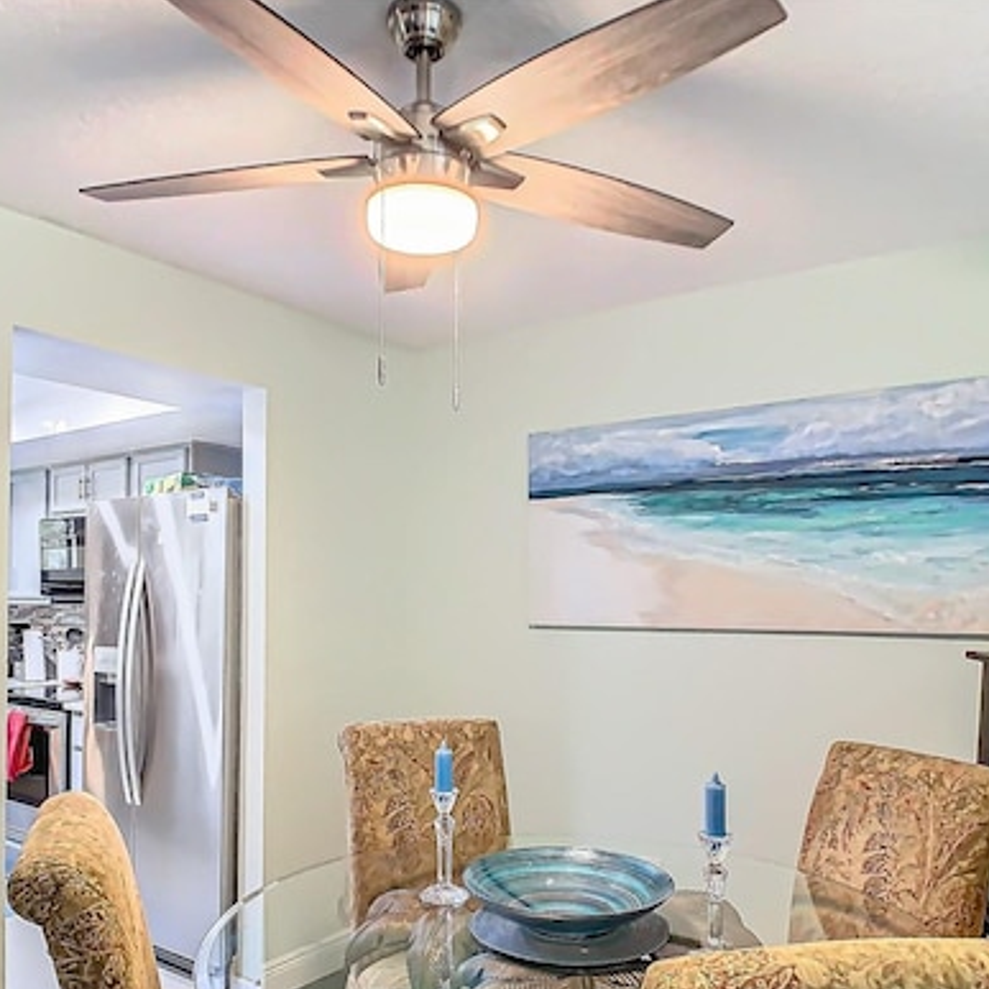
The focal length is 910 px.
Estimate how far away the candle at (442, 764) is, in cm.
198.5
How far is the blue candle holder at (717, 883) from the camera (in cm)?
190.5
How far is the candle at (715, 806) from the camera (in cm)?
180.0
